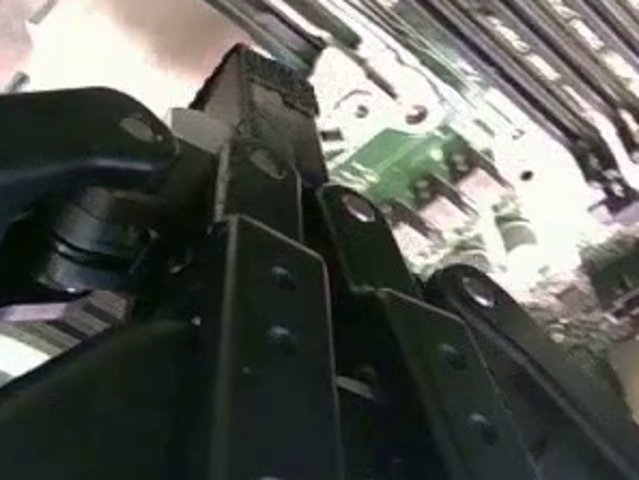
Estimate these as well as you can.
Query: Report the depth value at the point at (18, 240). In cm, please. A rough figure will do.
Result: approx. 11 centimeters
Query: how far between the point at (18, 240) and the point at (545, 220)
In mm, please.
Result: approx. 135 millimeters
